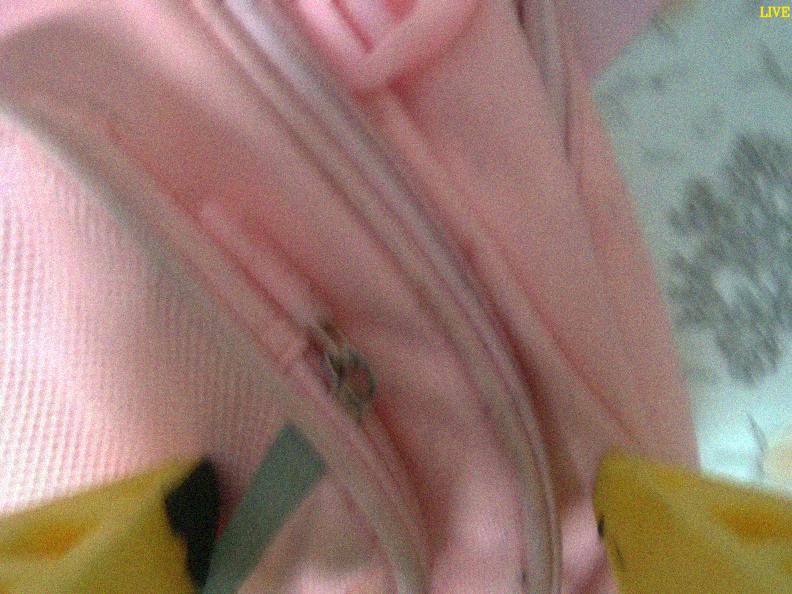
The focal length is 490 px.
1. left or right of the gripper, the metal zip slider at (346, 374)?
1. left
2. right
1
